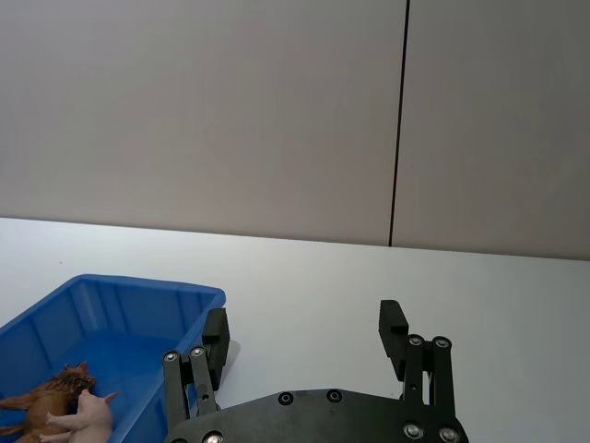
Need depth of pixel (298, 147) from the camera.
Roughly 561 millimetres from the viewpoint.
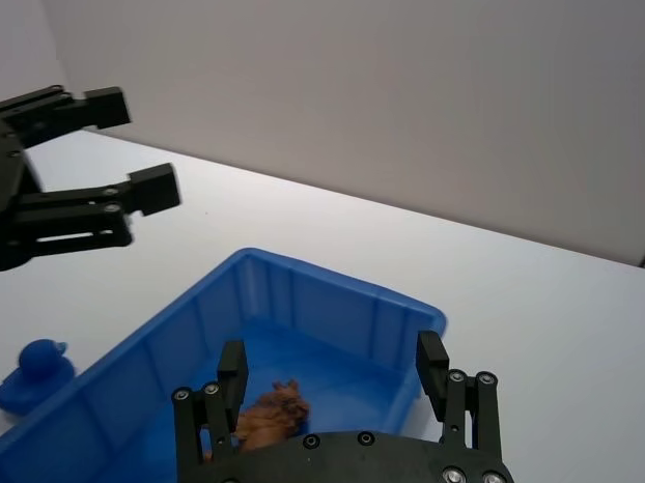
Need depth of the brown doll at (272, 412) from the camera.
Roughly 258 millimetres from the viewpoint.
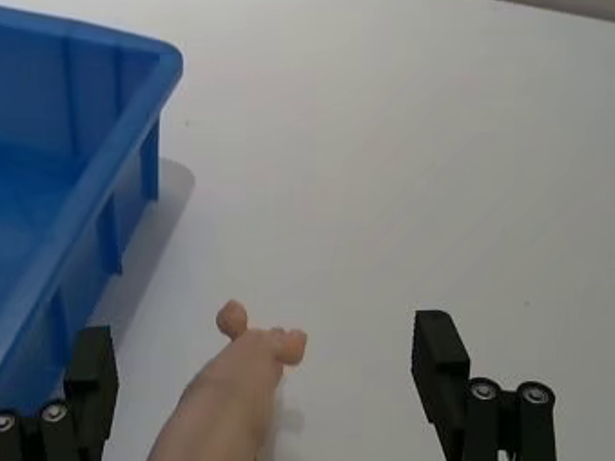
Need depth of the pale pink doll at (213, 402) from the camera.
Roughly 210 millimetres from the viewpoint.
